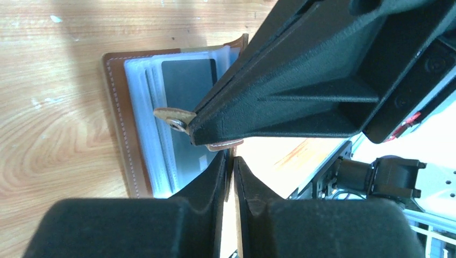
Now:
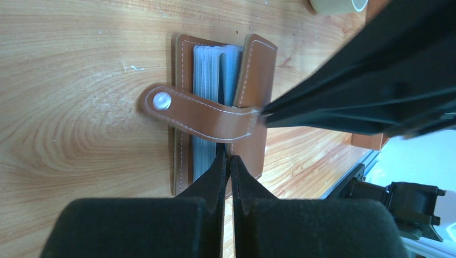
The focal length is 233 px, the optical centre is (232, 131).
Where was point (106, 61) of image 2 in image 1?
[13, 99]
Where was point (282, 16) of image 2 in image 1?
[228, 10]
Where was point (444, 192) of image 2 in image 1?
[425, 165]
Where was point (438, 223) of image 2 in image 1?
[419, 196]
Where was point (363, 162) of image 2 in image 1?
[350, 139]
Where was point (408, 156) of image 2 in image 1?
hidden
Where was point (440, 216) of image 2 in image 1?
[421, 189]
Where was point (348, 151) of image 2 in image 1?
hidden
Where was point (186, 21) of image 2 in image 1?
[106, 40]
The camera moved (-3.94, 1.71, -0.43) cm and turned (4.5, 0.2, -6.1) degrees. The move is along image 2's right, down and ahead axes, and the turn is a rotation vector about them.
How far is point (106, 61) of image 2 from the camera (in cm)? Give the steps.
In image 1: (13, 99)
Lens distortion: small
With the camera's turn undone = (13, 99) rotated by (-4.5, -0.2, 6.1) degrees = (18, 95)
Parallax in x = 18 - 106 = -88 px
Pixels from centre = 18 - 232 = -214 px
Depth = (focal length · move right - pixels from centre · move ahead) / parallax = (233 · (-3.94) - (-214) · (-0.43)) / (-88) = (-918.02 - 92.02) / (-88) = -1010.04 / (-88) = 11.5 cm
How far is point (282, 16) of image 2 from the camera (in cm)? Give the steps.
In image 1: (228, 10)
Lens distortion: small
With the camera's turn undone = (228, 10) rotated by (-4.5, -0.2, 6.1) degrees = (239, 33)
Parallax in x = 239 - 282 = -43 px
Pixels from centre = 239 - 232 = 7 px
Depth = (focal length · move right - pixels from centre · move ahead) / parallax = (233 · (-3.94) - 7 · (-0.43)) / (-43) = (-918.02 - (-3.01)) / (-43) = -915.01 / (-43) = 21.3 cm
